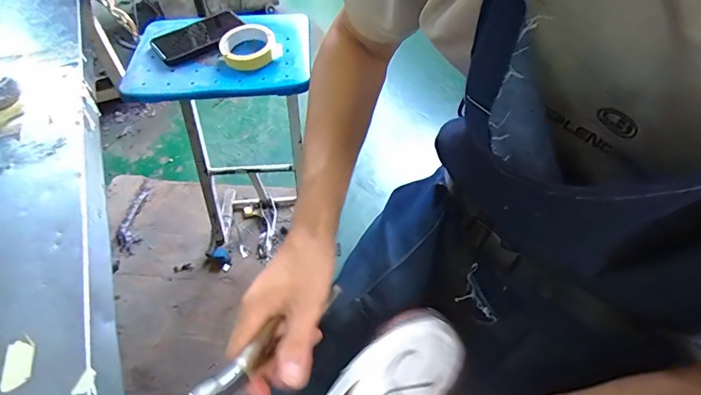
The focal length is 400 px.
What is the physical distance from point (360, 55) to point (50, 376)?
0.41m

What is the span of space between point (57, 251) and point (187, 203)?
0.77 m

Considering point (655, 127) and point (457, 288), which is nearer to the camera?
point (655, 127)

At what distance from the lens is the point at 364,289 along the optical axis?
42.3 centimetres

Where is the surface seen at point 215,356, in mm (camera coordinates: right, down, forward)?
(-303, 356, 895)

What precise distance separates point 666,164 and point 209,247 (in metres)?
0.99

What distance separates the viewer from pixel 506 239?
36.9 centimetres

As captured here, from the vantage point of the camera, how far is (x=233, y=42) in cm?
72.5

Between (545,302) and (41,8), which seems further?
(41,8)

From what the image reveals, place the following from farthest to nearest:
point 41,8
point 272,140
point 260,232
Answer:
point 272,140 > point 260,232 > point 41,8

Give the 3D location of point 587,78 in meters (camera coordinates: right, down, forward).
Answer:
(0.151, -0.076, 0.254)

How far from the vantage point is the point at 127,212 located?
43.49 inches

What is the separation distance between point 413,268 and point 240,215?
0.79 m

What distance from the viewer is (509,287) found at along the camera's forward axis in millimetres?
388

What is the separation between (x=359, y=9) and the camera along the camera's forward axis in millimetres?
401

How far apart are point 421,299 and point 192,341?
70.3 cm

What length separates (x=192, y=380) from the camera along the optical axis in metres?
0.86

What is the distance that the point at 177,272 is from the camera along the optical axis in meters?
1.01

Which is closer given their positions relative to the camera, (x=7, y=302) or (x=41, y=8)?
(x=7, y=302)

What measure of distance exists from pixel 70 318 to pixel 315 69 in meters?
0.34

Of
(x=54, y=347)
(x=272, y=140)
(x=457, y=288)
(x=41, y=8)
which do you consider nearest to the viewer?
(x=54, y=347)

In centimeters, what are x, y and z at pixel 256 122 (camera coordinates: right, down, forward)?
(-35.7, -28.4, 151.2)

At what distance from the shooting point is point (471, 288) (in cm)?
39.2
